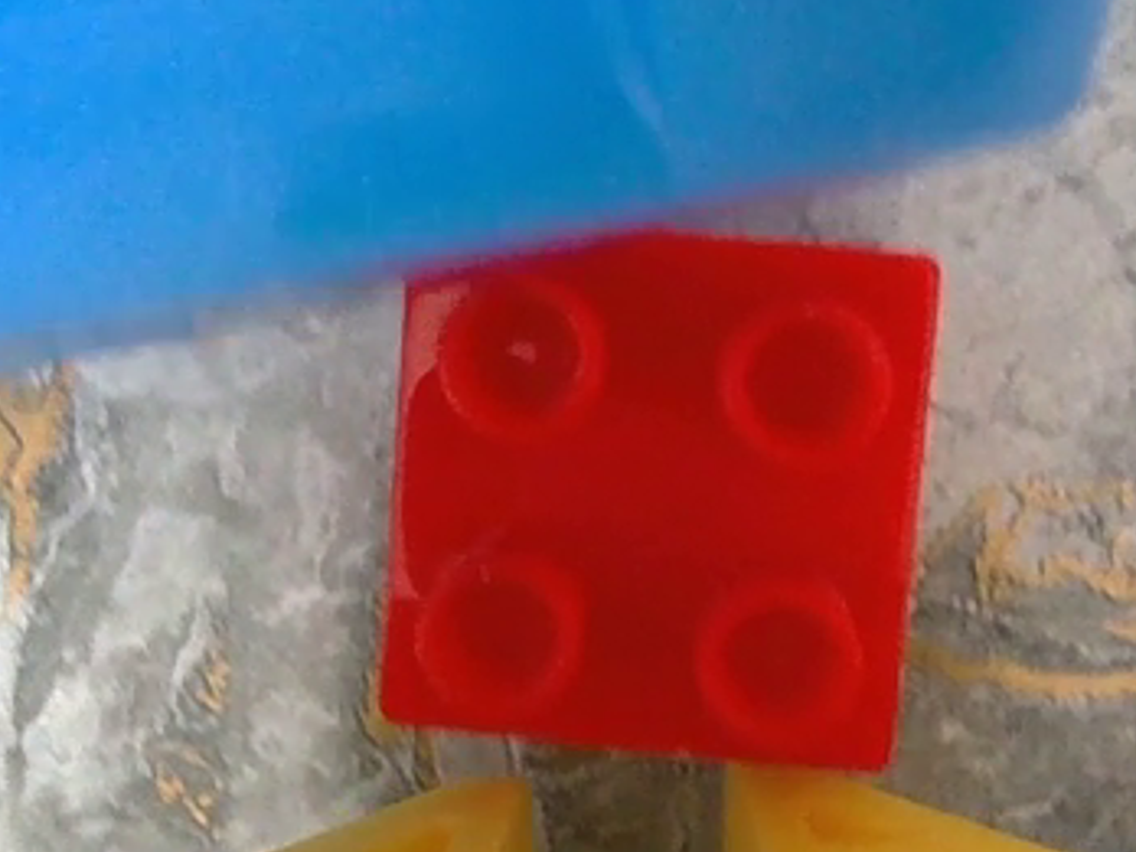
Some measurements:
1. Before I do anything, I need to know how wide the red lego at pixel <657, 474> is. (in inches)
roughly 1.3 inches
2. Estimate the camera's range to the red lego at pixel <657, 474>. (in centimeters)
roughly 8.0 centimeters
